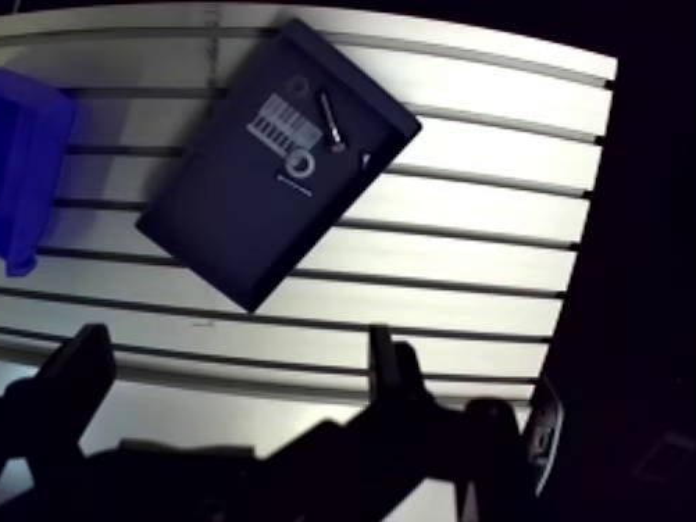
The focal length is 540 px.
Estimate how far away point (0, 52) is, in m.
0.373
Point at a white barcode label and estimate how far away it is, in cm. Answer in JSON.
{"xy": [281, 128], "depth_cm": 40.3}
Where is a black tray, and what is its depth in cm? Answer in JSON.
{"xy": [238, 217], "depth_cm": 43.6}
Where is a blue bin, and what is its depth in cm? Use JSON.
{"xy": [4, 117], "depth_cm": 39.5}
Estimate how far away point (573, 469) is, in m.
1.920
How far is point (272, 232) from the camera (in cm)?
44.2
